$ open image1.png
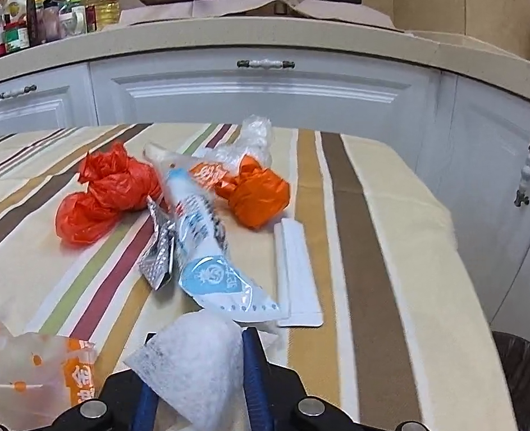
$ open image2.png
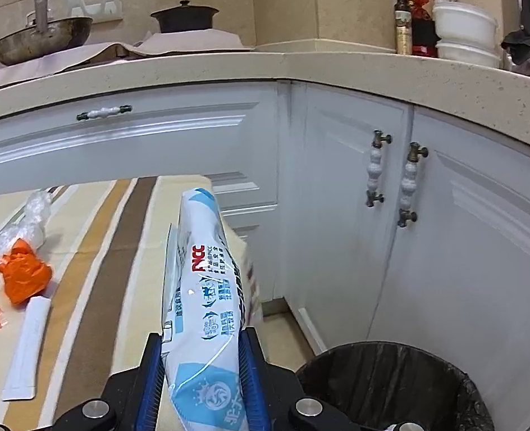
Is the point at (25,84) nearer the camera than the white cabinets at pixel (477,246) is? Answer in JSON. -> {"estimate": false}
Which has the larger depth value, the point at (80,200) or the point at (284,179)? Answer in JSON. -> {"estimate": "point at (284,179)"}
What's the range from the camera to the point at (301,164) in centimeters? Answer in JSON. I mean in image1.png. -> {"estimate_cm": 35.7}
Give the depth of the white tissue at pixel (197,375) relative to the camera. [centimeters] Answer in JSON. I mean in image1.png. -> {"estimate_cm": 9.4}
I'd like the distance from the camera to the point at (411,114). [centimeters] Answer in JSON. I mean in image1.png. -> {"estimate_cm": 74.5}
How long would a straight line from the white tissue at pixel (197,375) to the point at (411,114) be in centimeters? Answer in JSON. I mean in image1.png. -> {"estimate_cm": 80.5}
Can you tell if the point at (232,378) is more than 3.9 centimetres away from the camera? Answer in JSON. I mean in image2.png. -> {"estimate": true}
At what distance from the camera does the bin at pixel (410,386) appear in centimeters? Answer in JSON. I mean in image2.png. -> {"estimate_cm": 39.3}
